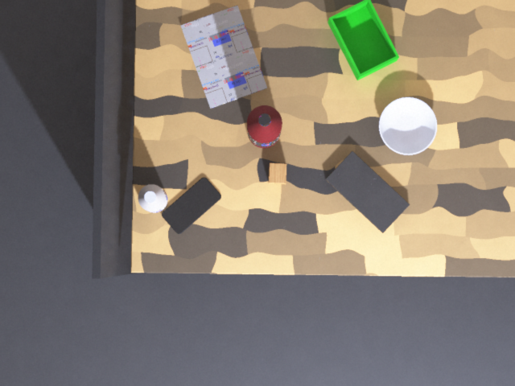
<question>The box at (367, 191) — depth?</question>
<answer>Roughly 3.46 m</answer>
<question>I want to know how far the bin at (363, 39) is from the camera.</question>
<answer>Roughly 3.50 m</answer>
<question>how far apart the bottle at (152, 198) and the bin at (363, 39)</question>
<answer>Roughly 0.71 m</answer>
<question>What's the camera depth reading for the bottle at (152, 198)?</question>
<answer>Roughly 3.34 m</answer>
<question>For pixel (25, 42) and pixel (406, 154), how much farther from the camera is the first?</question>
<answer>Roughly 0.67 m</answer>
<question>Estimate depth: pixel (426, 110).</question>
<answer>Roughly 3.47 m</answer>
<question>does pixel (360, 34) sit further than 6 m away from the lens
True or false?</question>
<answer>False</answer>
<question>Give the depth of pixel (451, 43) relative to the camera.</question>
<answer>Roughly 3.50 m</answer>
